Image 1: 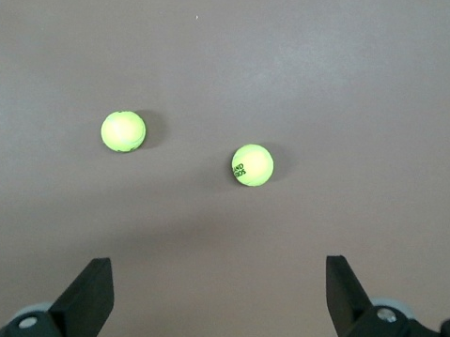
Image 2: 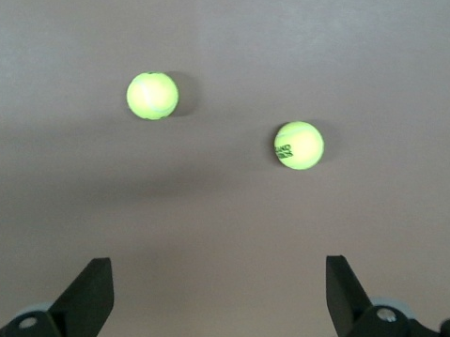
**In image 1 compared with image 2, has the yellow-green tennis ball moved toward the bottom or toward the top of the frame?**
toward the bottom

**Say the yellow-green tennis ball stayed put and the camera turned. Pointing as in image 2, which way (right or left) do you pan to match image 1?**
left

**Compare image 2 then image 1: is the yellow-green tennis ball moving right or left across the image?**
right

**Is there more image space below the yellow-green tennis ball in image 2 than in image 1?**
yes

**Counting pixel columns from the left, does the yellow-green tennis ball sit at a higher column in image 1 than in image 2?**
yes

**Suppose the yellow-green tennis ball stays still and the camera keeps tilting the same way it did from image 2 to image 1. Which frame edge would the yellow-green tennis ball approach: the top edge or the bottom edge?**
the bottom edge

